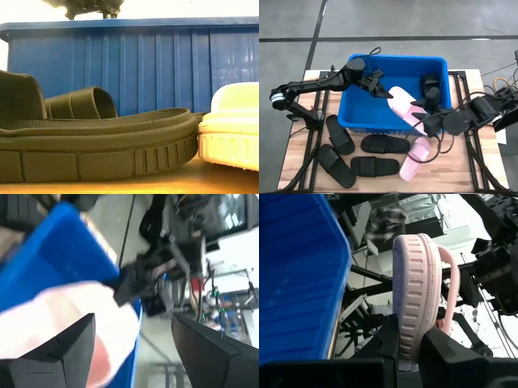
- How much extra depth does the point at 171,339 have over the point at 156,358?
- 90.2 centimeters
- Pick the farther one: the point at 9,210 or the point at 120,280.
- the point at 9,210
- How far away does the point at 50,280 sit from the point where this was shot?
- 56.5 centimeters
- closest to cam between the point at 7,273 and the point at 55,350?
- the point at 55,350
